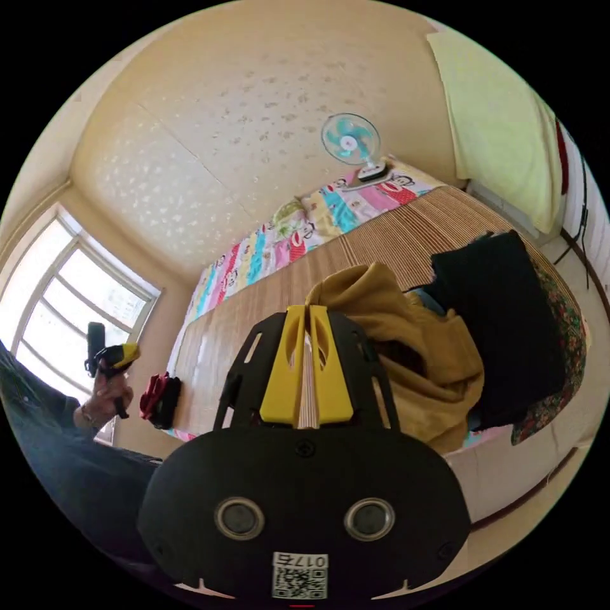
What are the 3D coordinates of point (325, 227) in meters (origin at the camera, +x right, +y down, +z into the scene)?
(0.140, -0.499, 0.997)

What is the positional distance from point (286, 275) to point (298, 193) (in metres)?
0.920

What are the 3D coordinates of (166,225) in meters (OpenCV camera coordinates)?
(-1.414, -0.895, 1.433)

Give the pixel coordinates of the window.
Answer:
(69, 305)

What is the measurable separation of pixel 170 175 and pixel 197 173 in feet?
0.905

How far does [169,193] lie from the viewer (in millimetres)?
1188

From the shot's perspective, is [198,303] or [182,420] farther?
[198,303]

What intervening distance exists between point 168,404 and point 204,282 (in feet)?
4.212

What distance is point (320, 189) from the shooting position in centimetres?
131.7

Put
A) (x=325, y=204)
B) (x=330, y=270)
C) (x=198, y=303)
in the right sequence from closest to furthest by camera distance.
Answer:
(x=330, y=270), (x=325, y=204), (x=198, y=303)

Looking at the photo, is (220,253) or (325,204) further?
(220,253)

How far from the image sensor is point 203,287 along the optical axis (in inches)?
67.33

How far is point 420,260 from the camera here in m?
0.553

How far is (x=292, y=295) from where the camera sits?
85.5 centimetres

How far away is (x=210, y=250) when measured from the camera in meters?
1.753

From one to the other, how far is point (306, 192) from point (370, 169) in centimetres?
58.2

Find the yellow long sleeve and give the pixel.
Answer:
[406,355]

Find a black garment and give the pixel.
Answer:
(502,318)

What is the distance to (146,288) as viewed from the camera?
1.638 m

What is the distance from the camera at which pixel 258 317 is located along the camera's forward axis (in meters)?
0.928
